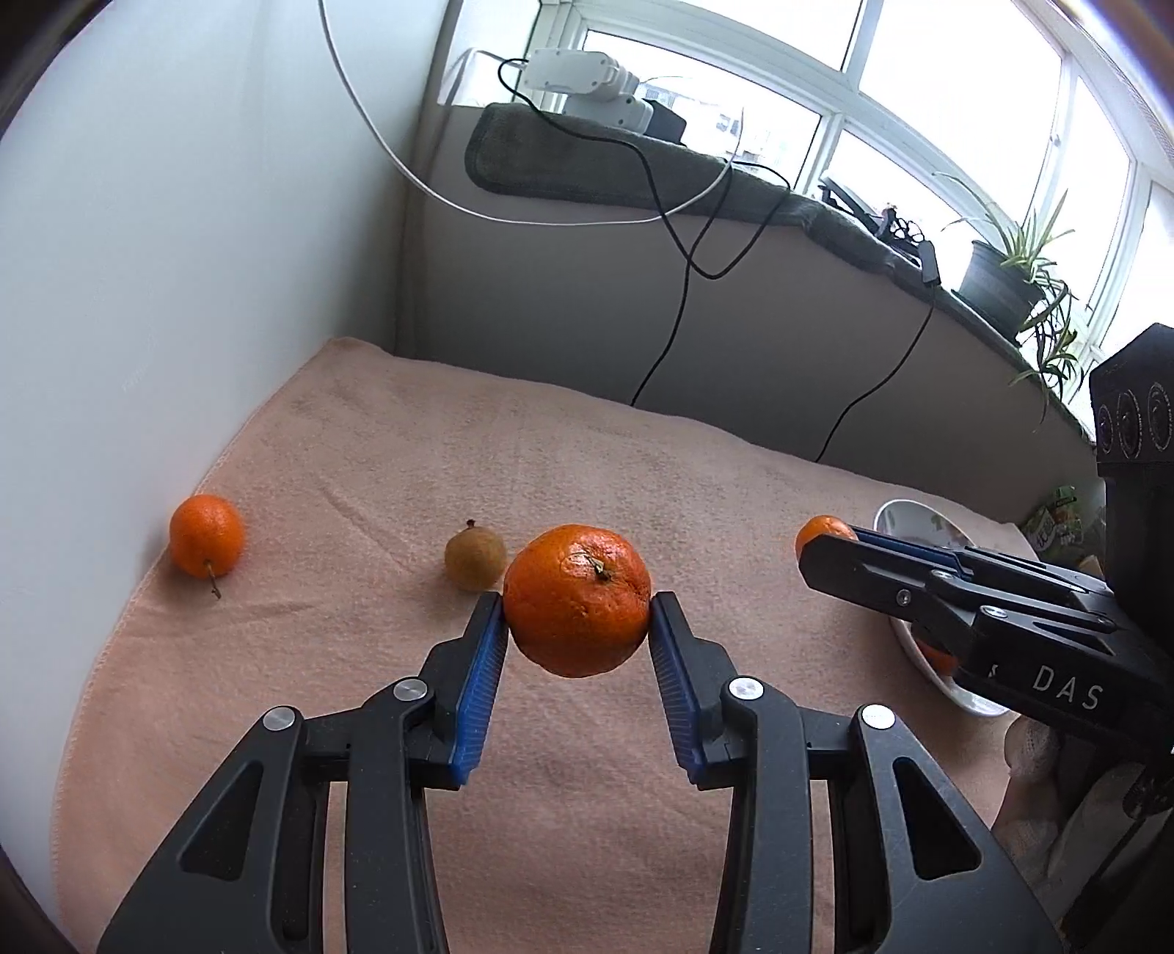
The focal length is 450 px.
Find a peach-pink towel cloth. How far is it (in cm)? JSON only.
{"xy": [580, 839], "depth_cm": 12.2}
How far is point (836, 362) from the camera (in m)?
0.42
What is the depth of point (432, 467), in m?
0.23
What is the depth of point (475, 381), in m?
0.30
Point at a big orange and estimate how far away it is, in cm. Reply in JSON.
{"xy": [577, 591], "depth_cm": 10.3}
